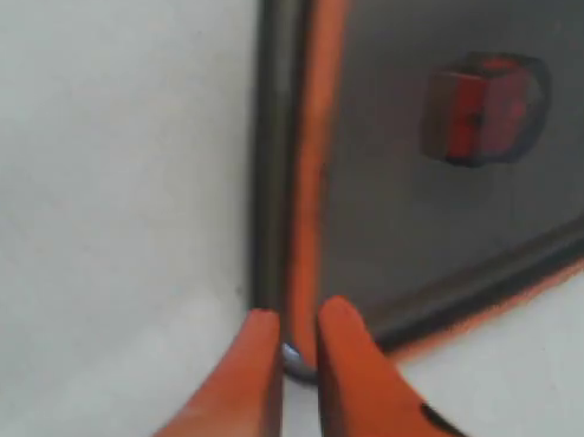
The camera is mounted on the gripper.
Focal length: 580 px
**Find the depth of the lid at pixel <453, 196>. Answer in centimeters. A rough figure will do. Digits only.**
21

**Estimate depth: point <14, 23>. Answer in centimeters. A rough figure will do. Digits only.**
13

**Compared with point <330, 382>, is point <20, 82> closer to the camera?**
no

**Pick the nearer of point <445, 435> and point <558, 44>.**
point <445, 435>

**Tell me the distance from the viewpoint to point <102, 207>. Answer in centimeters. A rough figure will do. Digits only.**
15

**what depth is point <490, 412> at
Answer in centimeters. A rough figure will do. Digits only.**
25

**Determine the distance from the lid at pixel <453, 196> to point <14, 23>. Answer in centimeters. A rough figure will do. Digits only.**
15

